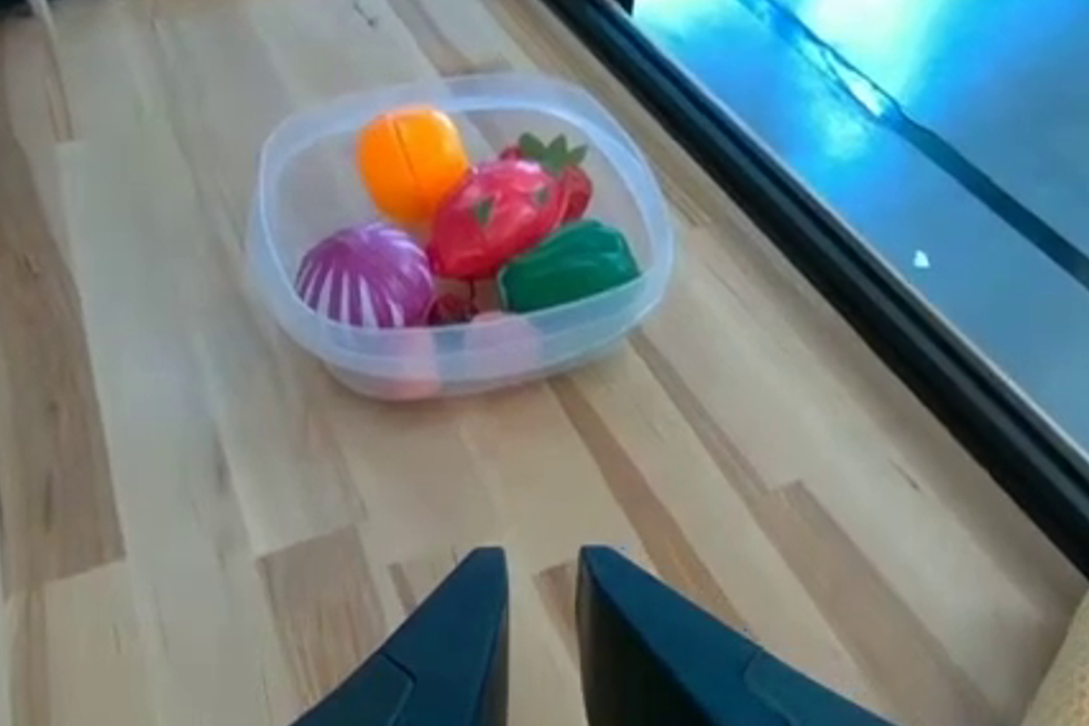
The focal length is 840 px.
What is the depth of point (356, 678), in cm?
7.1
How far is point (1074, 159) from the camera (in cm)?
194.3
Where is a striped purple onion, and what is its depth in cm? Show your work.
Location: (364, 269)
Edge pixels: (297, 276), (430, 276)
Size in the image = 430 - 297 = 133 px
Physical size ≈ 5.5 cm
Depth = focal length * physical size / size in the image = 840 * 5.5 / 133 = 34.7 cm
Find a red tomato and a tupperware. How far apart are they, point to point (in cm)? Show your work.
Red tomato: pixel (499, 208), depth ≈ 35.3 cm
Tupperware: pixel (484, 356), depth ≈ 32.4 cm
Offset across the image ≈ 6.6 cm
Depth offset = 35.3 - 32.4 = 2.9 cm
Distance = sqrt(offset across the image^2 + depth offset^2) = sqrt(6.6^2 + 2.9^2) = 7.2 cm
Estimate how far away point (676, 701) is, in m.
0.069
